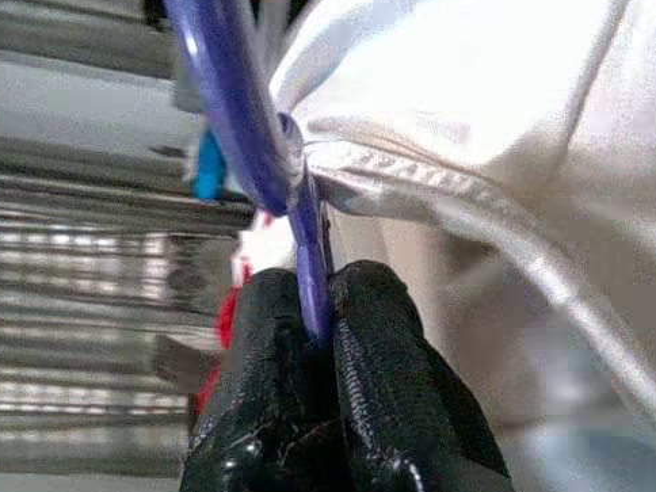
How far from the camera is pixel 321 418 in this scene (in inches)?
2.58

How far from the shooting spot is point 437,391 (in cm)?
6.4

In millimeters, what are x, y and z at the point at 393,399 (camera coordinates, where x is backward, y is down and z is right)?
(-62, 17, 7)

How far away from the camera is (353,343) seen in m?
0.070

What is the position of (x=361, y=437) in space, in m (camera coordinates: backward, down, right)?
(-0.061, 0.022, 0.004)

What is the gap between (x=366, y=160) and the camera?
0.299 feet

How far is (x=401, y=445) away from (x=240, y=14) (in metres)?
0.048

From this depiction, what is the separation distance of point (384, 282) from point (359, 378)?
0.019 meters

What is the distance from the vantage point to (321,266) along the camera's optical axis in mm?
77

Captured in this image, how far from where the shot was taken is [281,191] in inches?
2.48

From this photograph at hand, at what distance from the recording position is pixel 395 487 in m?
0.057

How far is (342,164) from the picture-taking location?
91 mm

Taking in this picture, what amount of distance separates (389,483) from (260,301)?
31mm

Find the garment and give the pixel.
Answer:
(503,88)
